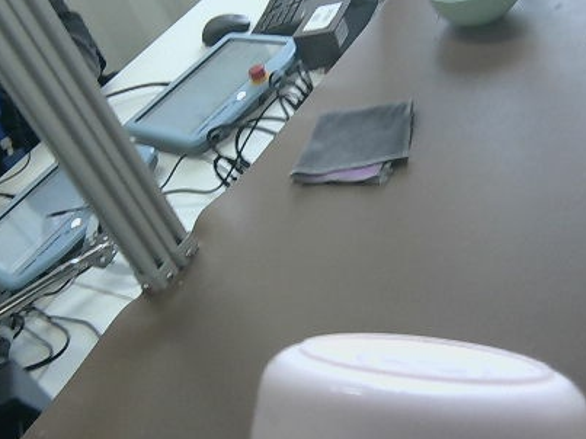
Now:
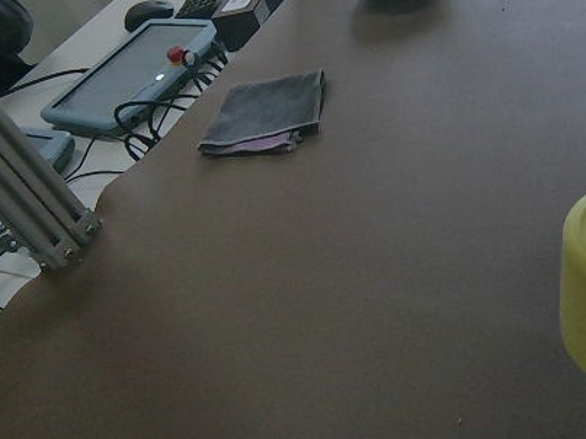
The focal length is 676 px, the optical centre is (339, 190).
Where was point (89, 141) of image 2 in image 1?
[175, 159]
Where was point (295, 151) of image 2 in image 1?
[386, 184]
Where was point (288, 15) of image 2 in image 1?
[374, 39]
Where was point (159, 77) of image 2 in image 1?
[240, 95]
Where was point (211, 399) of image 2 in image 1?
hidden
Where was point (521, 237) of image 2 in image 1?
out of view
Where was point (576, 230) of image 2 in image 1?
out of view
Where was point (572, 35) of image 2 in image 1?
out of view
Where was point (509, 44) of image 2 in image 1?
out of view
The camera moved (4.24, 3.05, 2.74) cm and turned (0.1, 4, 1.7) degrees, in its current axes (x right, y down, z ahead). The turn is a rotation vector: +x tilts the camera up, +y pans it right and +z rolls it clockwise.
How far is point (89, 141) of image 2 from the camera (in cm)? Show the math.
In image 1: (175, 159)
Lens distortion: small
Corrected for the turn = (175, 159) rotated by (-0.1, -4, -1.7) degrees = (123, 165)
Disparity in x = 123 - 89 = 34 px
Pixels from centre = 123 - 339 = -216 px
Depth = (focal length · move right - pixels from centre · move ahead) / disparity = (676 · 4.24 - (-216) · 2.74) / 34 = (2866.24 - (-591.84)) / 34 = 3458.08 / 34 = 101.7 cm
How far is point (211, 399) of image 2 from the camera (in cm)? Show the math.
In image 1: hidden, so can't triangulate
Estimated depth ≈ 48.3 cm
